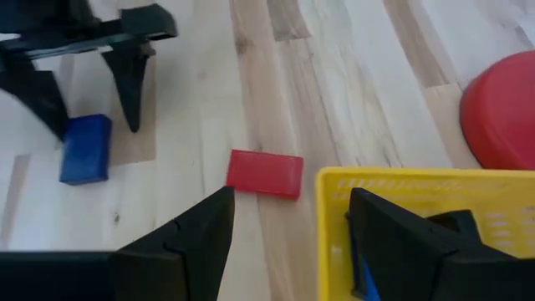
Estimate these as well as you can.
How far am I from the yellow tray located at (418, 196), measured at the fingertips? roughly 14.3 cm
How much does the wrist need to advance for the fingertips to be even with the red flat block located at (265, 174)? 10.9 cm ahead.
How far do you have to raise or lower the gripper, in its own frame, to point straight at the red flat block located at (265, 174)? In the gripper's own frame, the vertical correction needed to align with the red flat block located at (265, 174) is 4.0 cm down.
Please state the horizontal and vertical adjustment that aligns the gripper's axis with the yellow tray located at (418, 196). To center the yellow tray located at (418, 196) on the tool axis, the gripper moves 10.4 cm right and 4.9 cm down.
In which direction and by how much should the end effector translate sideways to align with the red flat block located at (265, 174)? For the red flat block located at (265, 174): 1.3 cm left.
